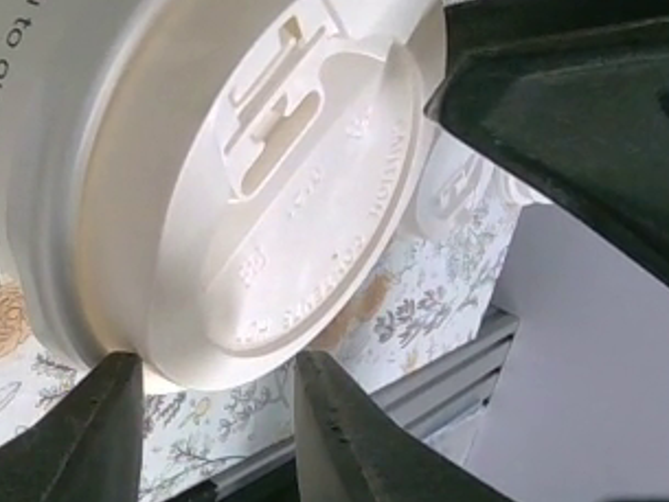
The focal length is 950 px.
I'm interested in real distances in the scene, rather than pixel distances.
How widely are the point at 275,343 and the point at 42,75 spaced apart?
0.064 m

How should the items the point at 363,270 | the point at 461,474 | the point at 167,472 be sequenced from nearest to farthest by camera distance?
the point at 461,474
the point at 363,270
the point at 167,472

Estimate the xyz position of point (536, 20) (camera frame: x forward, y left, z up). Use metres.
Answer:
(0.172, -0.035, 0.041)

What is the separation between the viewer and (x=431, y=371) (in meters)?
0.645

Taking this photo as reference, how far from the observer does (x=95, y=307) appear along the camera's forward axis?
135 millimetres

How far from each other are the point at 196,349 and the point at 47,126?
42mm

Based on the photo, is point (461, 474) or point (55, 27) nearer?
point (461, 474)

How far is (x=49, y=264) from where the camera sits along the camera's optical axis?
13.0cm

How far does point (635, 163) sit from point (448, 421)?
582 millimetres

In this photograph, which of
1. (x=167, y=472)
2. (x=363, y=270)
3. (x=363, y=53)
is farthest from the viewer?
(x=167, y=472)

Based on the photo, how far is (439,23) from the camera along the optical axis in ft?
0.542

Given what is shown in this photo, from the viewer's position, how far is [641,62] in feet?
0.494

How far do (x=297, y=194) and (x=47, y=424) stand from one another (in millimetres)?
62

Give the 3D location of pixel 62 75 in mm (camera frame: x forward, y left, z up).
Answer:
(126, 37, 24)

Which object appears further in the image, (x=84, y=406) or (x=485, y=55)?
(x=485, y=55)

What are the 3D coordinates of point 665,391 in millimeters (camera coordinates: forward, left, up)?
(731, -243, -104)

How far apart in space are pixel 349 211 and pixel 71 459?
0.086 meters

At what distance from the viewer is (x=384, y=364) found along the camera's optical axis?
571mm

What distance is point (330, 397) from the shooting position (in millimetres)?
118

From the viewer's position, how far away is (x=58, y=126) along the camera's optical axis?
125 millimetres

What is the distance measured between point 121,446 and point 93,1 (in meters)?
0.062

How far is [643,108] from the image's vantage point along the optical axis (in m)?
0.155

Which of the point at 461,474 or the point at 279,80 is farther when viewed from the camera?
the point at 279,80
